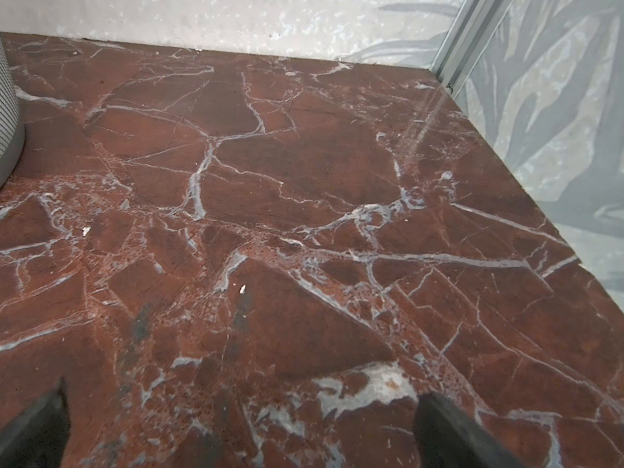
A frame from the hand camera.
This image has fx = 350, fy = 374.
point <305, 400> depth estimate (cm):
18.1
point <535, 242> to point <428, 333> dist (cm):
13.0
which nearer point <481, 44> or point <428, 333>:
point <428, 333>
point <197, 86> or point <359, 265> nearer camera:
point <359, 265>
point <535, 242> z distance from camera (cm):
30.1
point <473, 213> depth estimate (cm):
30.4
